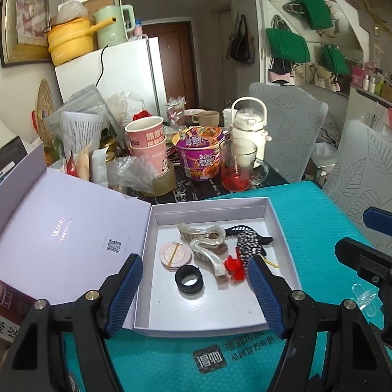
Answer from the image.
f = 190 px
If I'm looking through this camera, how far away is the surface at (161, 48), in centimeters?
274.8 cm
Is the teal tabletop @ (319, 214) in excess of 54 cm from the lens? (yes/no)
no
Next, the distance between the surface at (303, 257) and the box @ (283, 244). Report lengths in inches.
2.7 in
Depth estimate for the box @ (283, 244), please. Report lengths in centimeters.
27.4 cm
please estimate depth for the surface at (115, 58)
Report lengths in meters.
0.643 m
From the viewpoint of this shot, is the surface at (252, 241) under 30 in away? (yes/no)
yes
